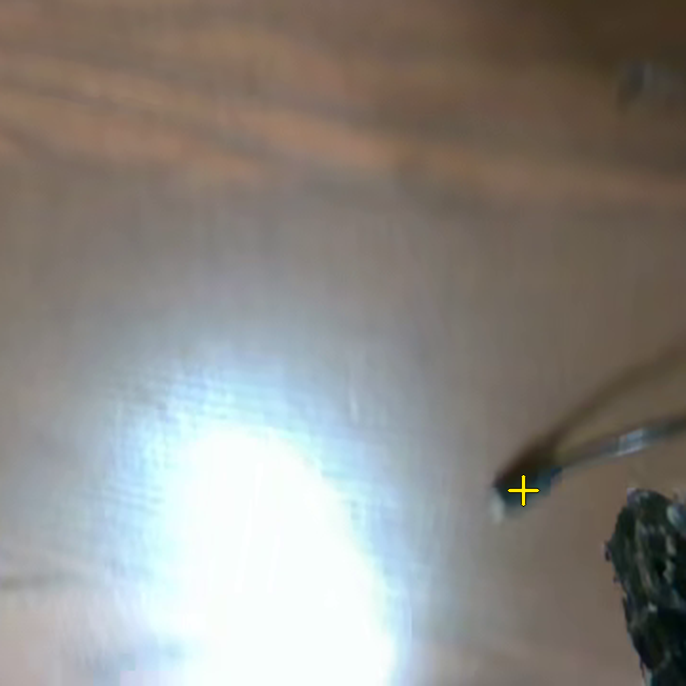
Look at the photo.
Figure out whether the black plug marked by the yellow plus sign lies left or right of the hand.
Looks like right.
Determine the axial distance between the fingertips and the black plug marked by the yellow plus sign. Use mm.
It's 111mm.
